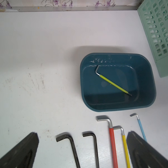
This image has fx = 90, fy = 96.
**Question:** Give the horizontal offset in the image from the fingertips to the green-yellow hex key @ (114, 84). In mm, please. Format: JSON Count right as positive.
**Answer:** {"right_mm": 112}

**Question:** Give the along-axis distance from the fingertip plane to the green-yellow hex key @ (114, 84). In mm, please. Format: JSON
**Answer:** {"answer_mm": 240}

